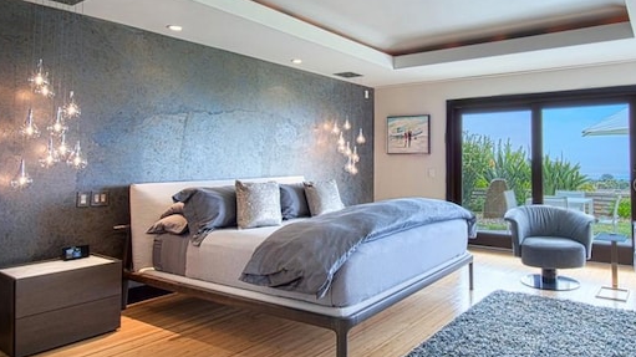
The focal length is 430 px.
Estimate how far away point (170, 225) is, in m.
3.689
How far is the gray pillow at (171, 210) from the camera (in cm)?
384.1
